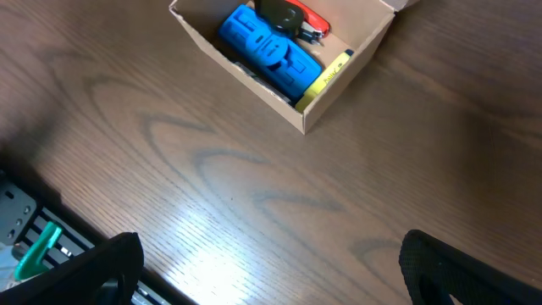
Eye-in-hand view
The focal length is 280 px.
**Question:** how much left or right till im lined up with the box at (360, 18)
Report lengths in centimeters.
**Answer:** right 10.2

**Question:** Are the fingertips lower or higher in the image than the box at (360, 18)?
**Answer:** lower

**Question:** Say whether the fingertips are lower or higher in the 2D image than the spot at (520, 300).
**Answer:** higher

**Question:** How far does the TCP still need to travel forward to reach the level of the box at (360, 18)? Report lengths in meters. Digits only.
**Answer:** 0.272

